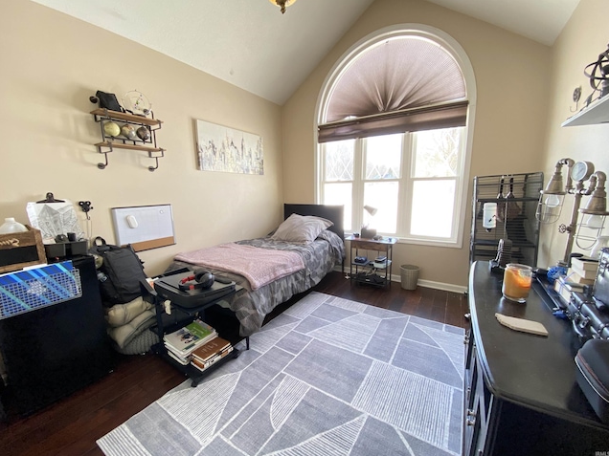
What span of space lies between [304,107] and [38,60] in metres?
2.84

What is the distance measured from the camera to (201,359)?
1.68m

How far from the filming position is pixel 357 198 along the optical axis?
359cm

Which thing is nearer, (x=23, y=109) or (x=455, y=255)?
(x=23, y=109)

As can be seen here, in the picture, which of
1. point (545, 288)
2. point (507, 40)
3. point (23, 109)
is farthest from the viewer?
point (507, 40)

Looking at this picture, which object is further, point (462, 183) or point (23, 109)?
point (462, 183)

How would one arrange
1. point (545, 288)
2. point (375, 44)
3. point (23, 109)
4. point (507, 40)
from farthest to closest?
point (375, 44) > point (507, 40) > point (23, 109) > point (545, 288)

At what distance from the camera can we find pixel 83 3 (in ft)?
5.94

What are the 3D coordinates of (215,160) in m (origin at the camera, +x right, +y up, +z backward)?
(-1.09, 0.84, -2.97)

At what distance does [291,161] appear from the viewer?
157 inches

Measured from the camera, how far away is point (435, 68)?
114 inches

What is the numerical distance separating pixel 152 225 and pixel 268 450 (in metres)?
2.14

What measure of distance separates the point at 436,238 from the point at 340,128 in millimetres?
1989

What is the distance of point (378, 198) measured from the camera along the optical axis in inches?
136

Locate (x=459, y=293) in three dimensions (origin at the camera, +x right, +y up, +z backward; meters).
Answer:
(1.89, -0.79, -2.95)

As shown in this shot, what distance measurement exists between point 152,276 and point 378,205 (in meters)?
2.92

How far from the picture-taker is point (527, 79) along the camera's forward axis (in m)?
2.36

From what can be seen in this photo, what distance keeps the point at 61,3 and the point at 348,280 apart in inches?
148

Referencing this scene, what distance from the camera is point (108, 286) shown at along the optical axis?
6.06 ft

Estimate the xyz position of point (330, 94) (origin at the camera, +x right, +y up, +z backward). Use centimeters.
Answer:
(39, 198, -357)

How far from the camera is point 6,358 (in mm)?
1366

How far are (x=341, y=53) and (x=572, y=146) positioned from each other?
9.22ft

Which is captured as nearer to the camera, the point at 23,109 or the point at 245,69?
the point at 23,109
